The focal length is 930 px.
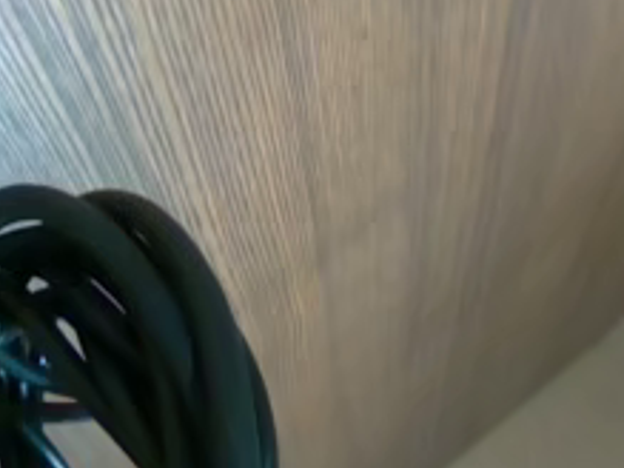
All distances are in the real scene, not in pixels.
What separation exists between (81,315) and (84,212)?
1.2cm

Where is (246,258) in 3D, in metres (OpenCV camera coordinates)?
(-0.026, 0.010, 0.360)

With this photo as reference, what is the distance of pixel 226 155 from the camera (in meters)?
0.30

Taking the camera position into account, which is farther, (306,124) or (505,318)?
(505,318)

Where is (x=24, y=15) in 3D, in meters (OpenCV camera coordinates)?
(-0.067, -0.051, 0.212)

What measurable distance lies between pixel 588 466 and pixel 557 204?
44.8 centimetres

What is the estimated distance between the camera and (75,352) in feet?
0.36

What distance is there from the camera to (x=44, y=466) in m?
0.15

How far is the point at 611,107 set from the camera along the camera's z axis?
504mm

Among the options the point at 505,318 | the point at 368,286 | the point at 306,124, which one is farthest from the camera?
the point at 505,318

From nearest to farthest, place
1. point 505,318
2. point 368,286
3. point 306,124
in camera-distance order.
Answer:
1. point 306,124
2. point 368,286
3. point 505,318

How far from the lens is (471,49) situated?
0.36 metres

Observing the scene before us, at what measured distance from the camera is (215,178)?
1.011ft

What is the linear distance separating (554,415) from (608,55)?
0.56 metres

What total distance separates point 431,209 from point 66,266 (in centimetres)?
34.6

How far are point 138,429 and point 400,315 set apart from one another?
1.378 feet

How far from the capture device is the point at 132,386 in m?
0.10

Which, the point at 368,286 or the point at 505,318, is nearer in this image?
the point at 368,286

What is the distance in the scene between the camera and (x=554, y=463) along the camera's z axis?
91.5 cm

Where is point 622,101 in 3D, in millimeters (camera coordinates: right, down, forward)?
(162, -69, 506)

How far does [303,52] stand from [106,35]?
78 millimetres

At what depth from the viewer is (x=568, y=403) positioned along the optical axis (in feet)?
3.09
